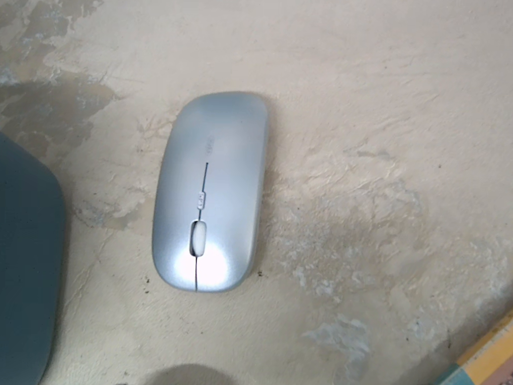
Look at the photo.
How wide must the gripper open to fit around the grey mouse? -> approximately 5.6 cm
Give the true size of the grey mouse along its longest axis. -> approximately 10.6 cm
